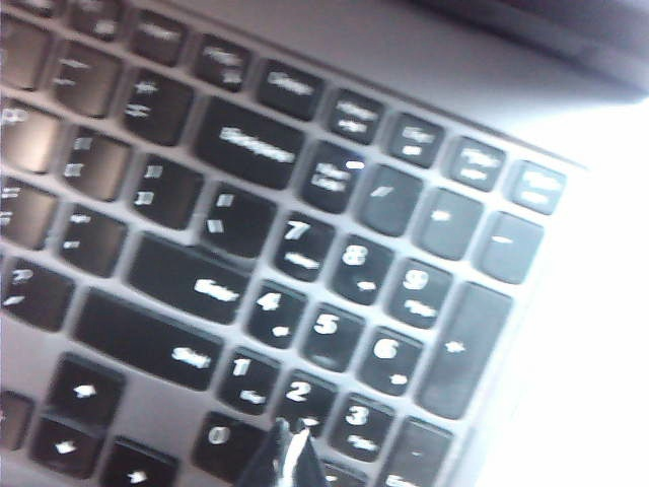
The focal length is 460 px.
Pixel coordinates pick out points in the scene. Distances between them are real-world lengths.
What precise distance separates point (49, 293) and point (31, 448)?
0.142 ft

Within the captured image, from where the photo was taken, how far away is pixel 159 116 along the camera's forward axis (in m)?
0.115

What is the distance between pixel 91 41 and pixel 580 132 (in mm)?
120

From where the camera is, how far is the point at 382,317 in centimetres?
11.7

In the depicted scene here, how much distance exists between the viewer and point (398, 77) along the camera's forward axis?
11.1 centimetres

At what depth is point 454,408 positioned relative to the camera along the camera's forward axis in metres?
0.117

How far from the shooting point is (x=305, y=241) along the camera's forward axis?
4.57 inches

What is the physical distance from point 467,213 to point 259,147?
54 mm

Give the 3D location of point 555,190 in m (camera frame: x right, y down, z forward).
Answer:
(0.054, -0.012, 0.111)

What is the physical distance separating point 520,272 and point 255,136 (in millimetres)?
73

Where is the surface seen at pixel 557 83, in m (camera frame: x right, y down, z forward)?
(0.053, -0.037, 0.109)

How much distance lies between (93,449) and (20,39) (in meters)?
0.108

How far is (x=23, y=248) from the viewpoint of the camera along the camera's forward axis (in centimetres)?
12.0

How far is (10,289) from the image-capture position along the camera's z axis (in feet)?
0.397

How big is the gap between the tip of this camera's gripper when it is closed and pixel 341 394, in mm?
26

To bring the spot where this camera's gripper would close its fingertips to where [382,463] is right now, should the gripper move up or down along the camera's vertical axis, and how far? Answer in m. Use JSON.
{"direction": "down", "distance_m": 0.020}

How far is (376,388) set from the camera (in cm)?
11.8

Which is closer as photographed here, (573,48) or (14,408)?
(573,48)

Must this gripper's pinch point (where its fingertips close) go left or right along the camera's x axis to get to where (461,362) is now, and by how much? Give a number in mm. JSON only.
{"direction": "right", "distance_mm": 42}

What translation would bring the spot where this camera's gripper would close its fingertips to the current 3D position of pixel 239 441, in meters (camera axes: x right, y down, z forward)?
(-0.015, 0.015, 0.026)

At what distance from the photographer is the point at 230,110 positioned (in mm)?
114

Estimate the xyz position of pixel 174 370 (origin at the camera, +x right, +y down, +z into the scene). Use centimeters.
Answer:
(-4.1, 3.4, 12.1)

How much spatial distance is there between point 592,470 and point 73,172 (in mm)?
152
